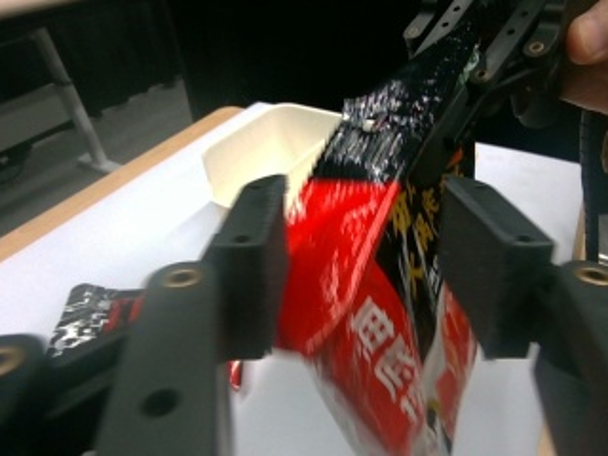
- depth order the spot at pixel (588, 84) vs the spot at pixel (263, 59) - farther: The spot at pixel (263, 59)
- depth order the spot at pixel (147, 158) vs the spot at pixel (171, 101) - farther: The spot at pixel (171, 101)
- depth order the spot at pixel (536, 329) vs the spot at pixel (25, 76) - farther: The spot at pixel (25, 76)
